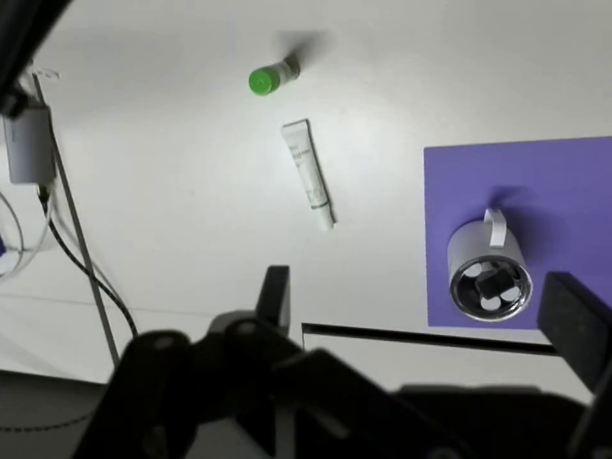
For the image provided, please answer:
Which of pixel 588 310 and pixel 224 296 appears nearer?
pixel 588 310

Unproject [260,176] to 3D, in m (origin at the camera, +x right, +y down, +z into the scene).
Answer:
(-0.059, -0.069, 0.615)

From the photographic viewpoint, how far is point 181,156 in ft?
2.067

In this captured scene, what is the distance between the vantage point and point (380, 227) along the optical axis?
0.605 m

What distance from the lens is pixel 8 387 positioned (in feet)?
2.982

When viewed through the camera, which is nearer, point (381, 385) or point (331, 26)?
point (331, 26)

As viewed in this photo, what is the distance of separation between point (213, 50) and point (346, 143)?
0.191m

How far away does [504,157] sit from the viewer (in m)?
0.529

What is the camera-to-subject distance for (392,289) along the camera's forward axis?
25.29 inches

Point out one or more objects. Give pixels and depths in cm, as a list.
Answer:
- white tube (307, 164): 57.8 cm
- grey box (29, 146): 64.4 cm

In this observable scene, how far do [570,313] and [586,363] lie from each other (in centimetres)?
1.5

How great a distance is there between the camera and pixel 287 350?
105mm

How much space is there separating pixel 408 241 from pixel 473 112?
180 millimetres

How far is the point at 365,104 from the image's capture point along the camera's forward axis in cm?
54.3

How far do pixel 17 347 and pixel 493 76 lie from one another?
898 millimetres

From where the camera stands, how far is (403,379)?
0.705m

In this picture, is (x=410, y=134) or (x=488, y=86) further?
(x=410, y=134)

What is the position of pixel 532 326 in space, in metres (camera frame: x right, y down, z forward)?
(0.304, 0.131, 0.613)
